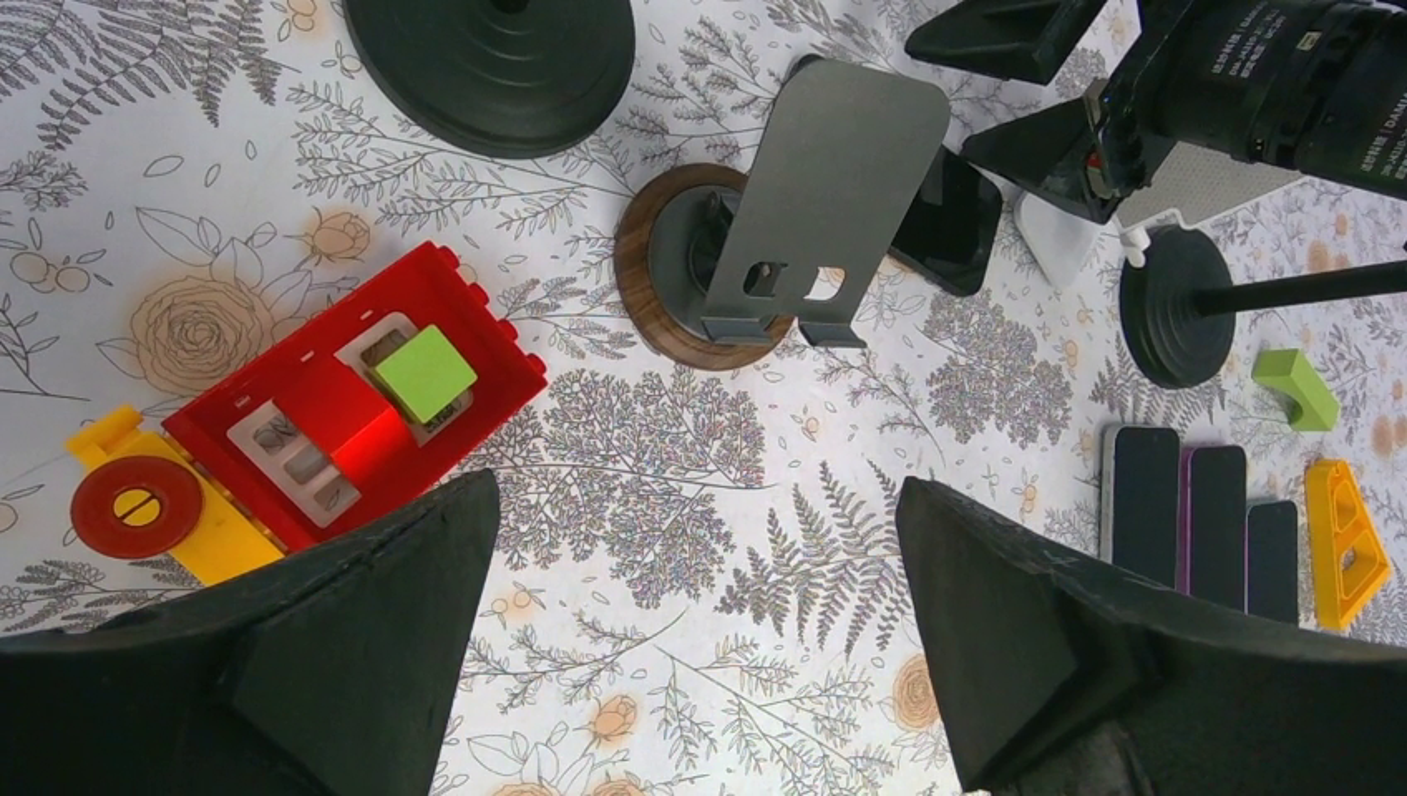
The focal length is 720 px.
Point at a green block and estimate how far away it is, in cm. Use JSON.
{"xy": [1286, 373], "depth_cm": 52.2}
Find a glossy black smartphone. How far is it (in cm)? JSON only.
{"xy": [1140, 448], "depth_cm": 45.8}
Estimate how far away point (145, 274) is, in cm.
23.2
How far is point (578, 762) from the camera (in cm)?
29.5
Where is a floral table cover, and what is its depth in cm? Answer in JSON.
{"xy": [696, 655], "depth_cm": 32.1}
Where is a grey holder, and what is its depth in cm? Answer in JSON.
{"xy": [851, 140], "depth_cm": 23.3}
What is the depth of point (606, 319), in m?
0.305
